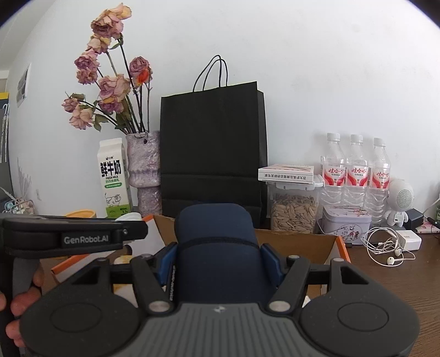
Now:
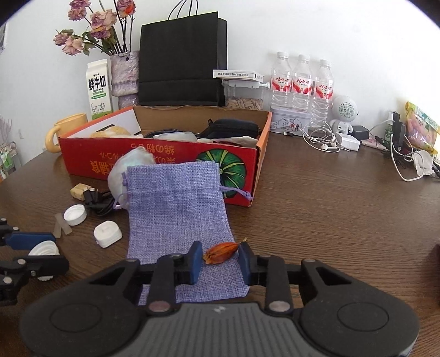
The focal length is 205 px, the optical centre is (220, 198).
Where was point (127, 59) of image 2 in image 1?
[145, 142]
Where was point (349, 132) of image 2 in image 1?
[405, 222]
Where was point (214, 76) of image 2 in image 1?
[260, 178]
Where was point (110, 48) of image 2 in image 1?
[125, 125]
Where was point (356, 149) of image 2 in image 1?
[417, 247]
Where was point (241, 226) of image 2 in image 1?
out of view
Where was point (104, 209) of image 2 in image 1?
out of view
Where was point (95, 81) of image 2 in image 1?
[108, 166]
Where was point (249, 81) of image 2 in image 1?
[303, 184]
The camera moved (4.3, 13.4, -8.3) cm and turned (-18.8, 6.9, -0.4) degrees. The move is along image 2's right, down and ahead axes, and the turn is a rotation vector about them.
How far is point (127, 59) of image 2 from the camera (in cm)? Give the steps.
In image 1: (145, 142)
Lens distortion: too large to triangulate
Depth by eye ≈ 46.4 cm
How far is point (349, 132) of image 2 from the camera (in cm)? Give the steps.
In image 1: (405, 222)
Lens distortion: too large to triangulate
Depth by eye ≈ 50.5 cm
